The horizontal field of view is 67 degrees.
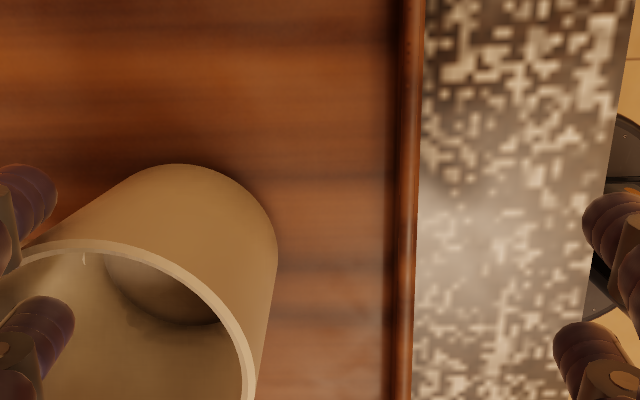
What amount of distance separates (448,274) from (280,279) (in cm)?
8.4

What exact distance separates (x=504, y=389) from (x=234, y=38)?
22.7cm

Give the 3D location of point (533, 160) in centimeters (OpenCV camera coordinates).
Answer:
(9.8, -1.8, 22.2)

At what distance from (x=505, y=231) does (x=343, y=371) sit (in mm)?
109

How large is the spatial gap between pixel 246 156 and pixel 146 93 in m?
0.050

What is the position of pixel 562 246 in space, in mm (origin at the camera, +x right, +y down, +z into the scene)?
(118, 23, 235)

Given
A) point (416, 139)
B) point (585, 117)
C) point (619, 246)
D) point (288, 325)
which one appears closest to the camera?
point (619, 246)

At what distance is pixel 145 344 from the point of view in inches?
8.63

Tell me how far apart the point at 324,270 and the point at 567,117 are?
13.0cm

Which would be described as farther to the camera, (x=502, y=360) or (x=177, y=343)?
(x=502, y=360)

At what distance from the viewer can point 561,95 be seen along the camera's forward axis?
21.2cm

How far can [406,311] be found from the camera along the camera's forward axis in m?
0.221

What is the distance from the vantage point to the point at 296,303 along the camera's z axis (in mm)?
240

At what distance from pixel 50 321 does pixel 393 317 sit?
14.9 cm

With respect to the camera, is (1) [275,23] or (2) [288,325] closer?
(1) [275,23]

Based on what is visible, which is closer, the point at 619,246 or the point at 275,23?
the point at 619,246

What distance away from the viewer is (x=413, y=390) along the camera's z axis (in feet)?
0.872

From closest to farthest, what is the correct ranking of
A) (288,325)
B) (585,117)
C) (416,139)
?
(416,139) → (585,117) → (288,325)

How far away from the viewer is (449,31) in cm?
20.4

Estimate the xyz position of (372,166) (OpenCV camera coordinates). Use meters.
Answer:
(0.023, -0.015, 0.216)

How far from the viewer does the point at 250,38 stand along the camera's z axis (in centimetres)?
19.9

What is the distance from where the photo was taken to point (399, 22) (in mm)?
191

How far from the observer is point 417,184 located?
0.663 ft
